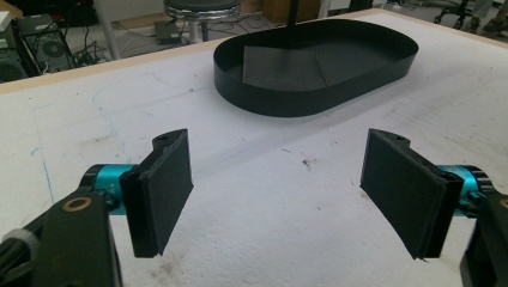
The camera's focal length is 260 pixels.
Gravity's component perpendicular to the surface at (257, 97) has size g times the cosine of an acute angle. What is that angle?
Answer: Around 88 deg
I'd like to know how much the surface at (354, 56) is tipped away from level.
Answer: Around 0 deg
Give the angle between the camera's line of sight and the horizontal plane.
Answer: Around 41 deg
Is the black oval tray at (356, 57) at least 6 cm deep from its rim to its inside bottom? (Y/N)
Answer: N
